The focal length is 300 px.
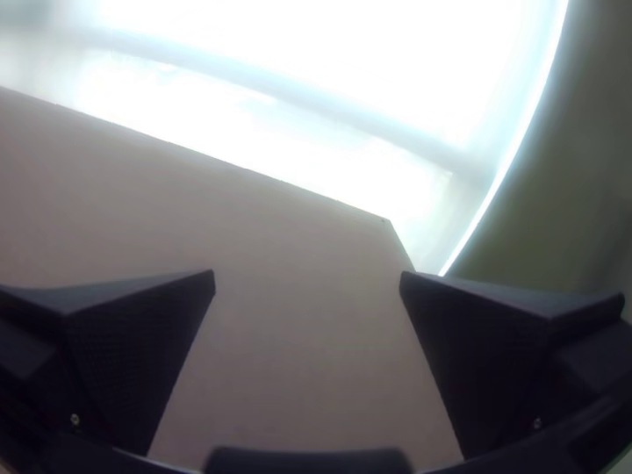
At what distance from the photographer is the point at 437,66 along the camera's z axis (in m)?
0.548

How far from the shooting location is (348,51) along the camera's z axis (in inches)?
21.09

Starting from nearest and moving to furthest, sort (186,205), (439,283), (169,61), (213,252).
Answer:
(439,283), (213,252), (186,205), (169,61)

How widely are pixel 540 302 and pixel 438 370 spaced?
0.139ft

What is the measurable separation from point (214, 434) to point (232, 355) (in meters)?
0.070

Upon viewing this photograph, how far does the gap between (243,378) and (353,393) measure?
88 mm

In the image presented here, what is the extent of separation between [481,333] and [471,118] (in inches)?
27.87

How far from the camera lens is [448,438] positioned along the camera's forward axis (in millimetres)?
199

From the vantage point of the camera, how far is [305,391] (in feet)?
0.684

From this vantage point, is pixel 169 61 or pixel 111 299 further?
pixel 169 61

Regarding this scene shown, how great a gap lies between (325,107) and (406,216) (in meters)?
0.340

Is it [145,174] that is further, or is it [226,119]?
[226,119]

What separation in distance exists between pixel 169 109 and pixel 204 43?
170 millimetres

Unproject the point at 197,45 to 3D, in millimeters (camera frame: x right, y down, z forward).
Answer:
(-255, -404, 514)

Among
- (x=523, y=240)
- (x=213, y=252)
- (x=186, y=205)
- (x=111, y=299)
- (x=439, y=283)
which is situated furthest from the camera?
(x=523, y=240)

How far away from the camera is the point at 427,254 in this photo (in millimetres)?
808

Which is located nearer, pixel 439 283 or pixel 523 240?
pixel 439 283

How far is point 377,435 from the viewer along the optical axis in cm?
19.0

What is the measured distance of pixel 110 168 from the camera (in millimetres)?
341

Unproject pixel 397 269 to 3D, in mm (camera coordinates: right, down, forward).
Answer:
(117, 49, 426)

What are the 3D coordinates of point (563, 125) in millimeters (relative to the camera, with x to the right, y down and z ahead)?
(612, -246, 513)

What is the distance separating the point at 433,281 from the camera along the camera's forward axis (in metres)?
0.086

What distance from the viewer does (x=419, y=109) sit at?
0.603 m
